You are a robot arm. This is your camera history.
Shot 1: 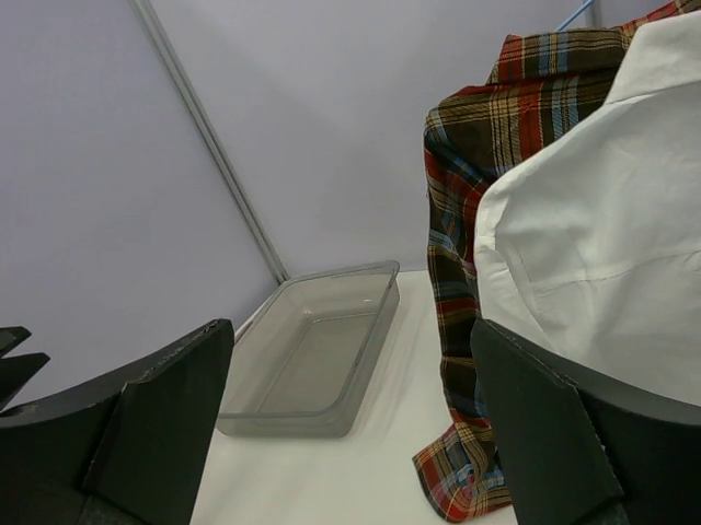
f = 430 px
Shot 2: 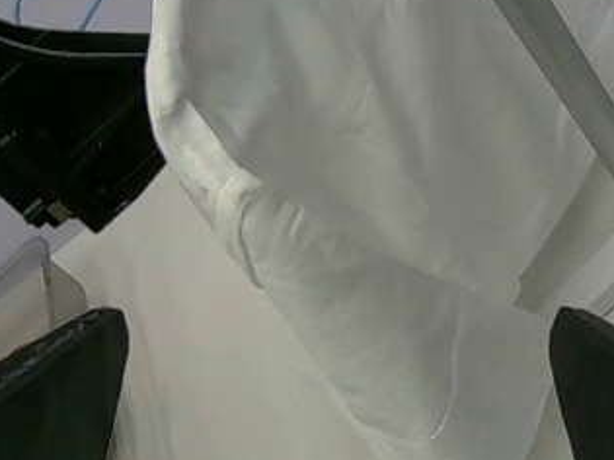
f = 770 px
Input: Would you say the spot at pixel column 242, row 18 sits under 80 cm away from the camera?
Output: Yes
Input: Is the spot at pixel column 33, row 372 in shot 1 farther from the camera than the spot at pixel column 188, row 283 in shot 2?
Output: No
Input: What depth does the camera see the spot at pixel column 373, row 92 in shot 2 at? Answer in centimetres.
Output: 35.6 cm
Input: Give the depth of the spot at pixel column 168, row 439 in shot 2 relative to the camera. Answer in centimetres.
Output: 72.6 cm
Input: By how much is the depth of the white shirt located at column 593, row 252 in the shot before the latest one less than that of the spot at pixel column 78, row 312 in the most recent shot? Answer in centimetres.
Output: 57.9 cm
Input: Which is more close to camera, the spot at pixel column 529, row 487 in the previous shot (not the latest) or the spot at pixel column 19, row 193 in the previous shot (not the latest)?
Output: The spot at pixel column 529, row 487 in the previous shot (not the latest)
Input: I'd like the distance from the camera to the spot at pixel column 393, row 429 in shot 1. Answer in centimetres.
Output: 63.5 cm
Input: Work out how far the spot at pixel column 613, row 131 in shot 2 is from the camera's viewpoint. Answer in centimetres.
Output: 43.8 cm
